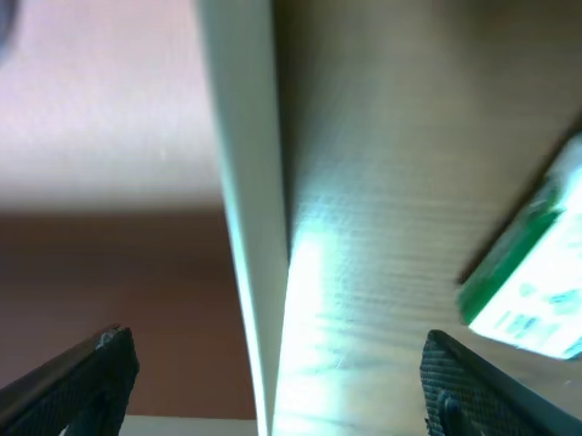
So how far away from us is the surface at column 543, row 49 in this picture?
137 mm.
Estimate the camera's range to the surface at column 580, row 172.
136 mm.
Camera distance of the surface at column 479, row 162?
159 mm.
Give me the range from the camera to the surface at column 186, row 193.
172 mm.
Where along the depth axis is the surface at column 38, row 198, counting from the camera?
177 mm.
what depth is the surface at column 218, row 221 at
178 mm.
